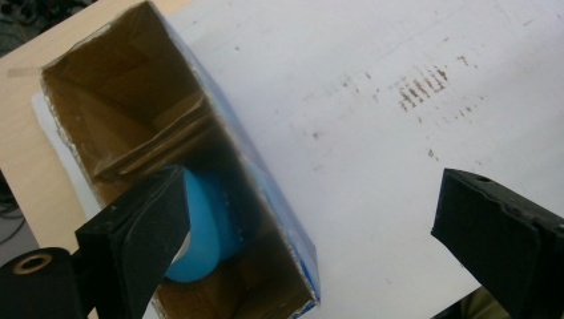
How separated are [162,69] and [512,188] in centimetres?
42.6

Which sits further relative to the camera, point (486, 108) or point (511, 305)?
point (486, 108)

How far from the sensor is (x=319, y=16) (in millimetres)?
381

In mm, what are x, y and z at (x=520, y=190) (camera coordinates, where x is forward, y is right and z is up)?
(348, 290, -38)

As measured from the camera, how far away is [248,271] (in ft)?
1.14

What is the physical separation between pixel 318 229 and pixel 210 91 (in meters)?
0.21

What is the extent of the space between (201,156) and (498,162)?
354 mm

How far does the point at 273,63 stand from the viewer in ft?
1.24

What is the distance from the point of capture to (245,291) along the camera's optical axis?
13.03 inches

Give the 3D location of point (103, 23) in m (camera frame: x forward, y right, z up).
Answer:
(0.408, -0.256, 0.195)

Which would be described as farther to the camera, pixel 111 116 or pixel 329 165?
pixel 329 165

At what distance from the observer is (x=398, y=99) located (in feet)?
1.20

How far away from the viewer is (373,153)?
35.9 centimetres

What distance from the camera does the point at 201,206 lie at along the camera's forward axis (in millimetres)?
194

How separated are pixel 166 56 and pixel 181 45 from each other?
3.03 inches

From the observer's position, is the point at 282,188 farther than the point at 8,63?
No

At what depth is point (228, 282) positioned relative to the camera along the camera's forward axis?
0.30 metres
